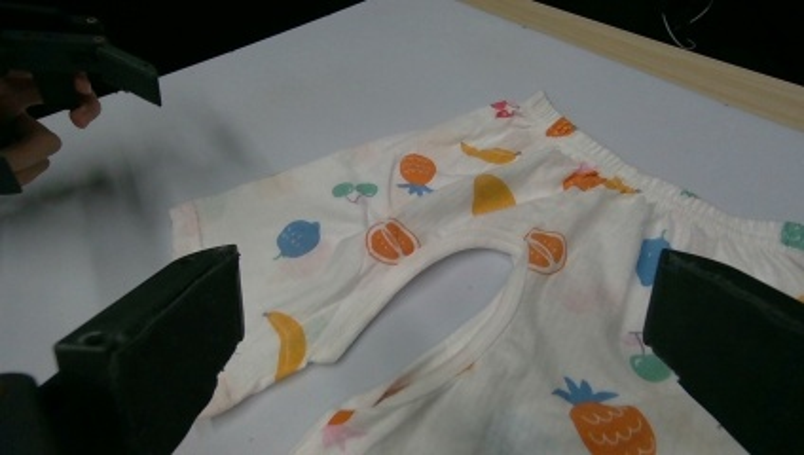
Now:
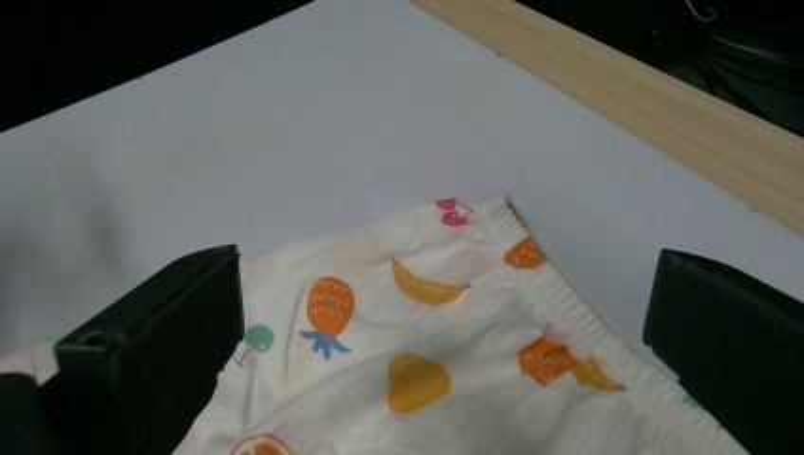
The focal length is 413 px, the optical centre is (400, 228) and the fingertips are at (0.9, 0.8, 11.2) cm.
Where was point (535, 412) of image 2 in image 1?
[579, 203]
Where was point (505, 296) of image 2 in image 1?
[549, 151]
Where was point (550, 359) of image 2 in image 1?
[587, 179]
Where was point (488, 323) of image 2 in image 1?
[538, 166]
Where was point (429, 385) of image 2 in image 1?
[499, 202]
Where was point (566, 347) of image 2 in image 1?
[597, 173]
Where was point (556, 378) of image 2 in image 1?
[592, 187]
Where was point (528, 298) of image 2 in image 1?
[566, 151]
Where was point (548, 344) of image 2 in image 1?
[585, 172]
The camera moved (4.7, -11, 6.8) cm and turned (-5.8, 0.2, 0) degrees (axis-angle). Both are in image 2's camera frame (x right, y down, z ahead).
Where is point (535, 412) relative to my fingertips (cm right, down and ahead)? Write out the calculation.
In image 1: (579, 203)
Lens distortion: small
Without the rotation = (579, 203) rotated by (5.8, -0.2, 0) degrees = (579, 161)
Shift in y = 161 - 412 = -251 px
Pixels from centre = 161 - 228 = -67 px
Depth = (focal length × move down - pixels from centre × move ahead) / shift = (413 × (-11) - (-67) × 6.8) / (-251) = (-4543 - (-455.6)) / (-251) = -4087.4 / (-251) = 16.3 cm
Right of the camera = (x - centre x) × depth / focal length = (535 - 400) × 16.3 / 413 = 5.3 cm
Down from the camera = (y - centre y) × depth / focal length = (412 - 228) × 16.3 / 413 = 7.3 cm
From the fingertips = (right, down, depth) - fingertips = (5.3, 7.3, 16.3) - (0.9, 0.8, 11.2) = (4.4, 6.5, 5.1) cm
Between the fingers? no
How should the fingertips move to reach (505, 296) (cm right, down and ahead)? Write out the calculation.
In image 1: (549, 151)
Lens distortion: small
Without the rotation = (549, 151) rotated by (5.8, -0.2, 0) degrees = (551, 107)
Shift in y = 107 - 296 = -189 px
Pixels from centre = 107 - 228 = -121 px
Depth = (focal length × move down - pixels from centre × move ahead) / shift = (413 × (-11) - (-121) × 6.8) / (-189) = (-4543 - (-822.8)) / (-189) = -3720.2 / (-189) = 19.7 cm
Right of the camera = (x - centre x) × depth / focal length = (505 - 400) × 19.7 / 413 = 5.0 cm
Down from the camera = (y - centre y) × depth / focal length = (296 - 228) × 19.7 / 413 = 3.2 cm
From the fingertips = (right, down, depth) - fingertips = (5.0, 3.2, 19.7) - (0.9, 0.8, 11.2) = (4.1, 2.4, 8.5) cm
Between the fingers? no
